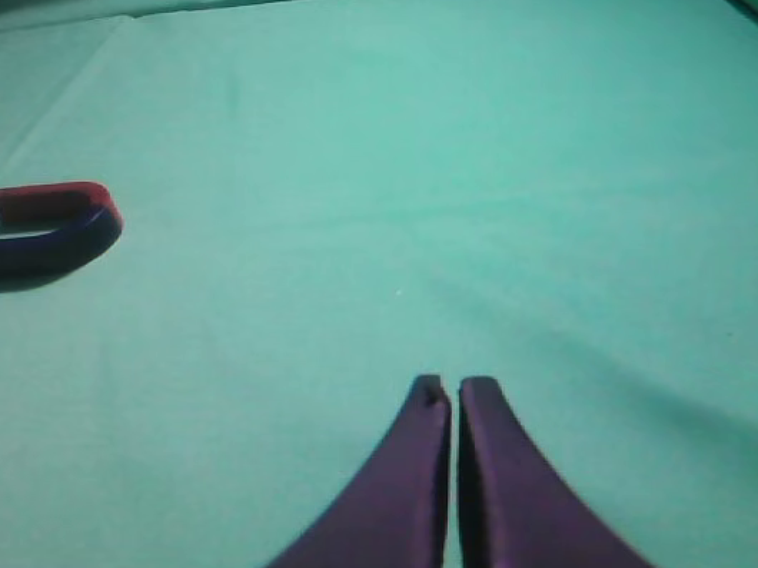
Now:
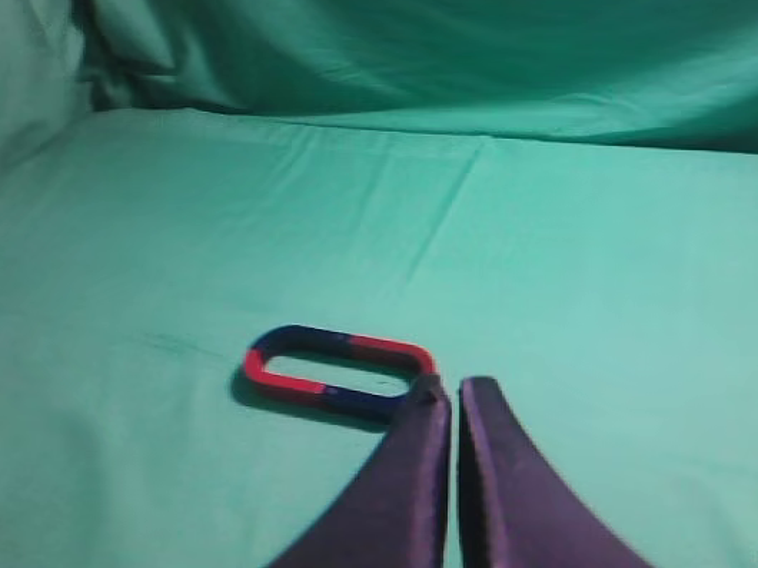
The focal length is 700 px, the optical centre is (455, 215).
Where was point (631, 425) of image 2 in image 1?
[298, 203]
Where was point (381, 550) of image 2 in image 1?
on the gripper
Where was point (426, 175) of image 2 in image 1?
[48, 59]
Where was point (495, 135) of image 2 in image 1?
[135, 13]
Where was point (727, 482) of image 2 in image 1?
[406, 220]
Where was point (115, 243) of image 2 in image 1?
out of view
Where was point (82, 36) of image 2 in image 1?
out of view
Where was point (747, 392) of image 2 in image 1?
[422, 148]
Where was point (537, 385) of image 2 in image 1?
[184, 199]
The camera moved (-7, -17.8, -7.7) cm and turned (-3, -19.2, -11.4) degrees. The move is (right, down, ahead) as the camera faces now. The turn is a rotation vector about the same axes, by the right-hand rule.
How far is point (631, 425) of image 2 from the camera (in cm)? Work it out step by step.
Same point in image 1: (298, 203)
Lens distortion: small
Corrected for the turn = (298, 203) rotated by (3, 19.2, 11.4) degrees = (543, 160)
Disparity in y = 160 - 425 = -265 px
Pixels from centre = 160 - 215 = -55 px
Depth = (focal length * move down - pixels from centre * move ahead) / disparity = (700 * (-17.8) - (-55) * (-7.7)) / (-265) = (-12460 - 423.5) / (-265) = -12883.5 / (-265) = 48.6 cm
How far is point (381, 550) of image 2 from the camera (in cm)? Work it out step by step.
Same point in image 1: it moves with the camera, so can't triangulate
Estimated depth ≈ 6.7 cm
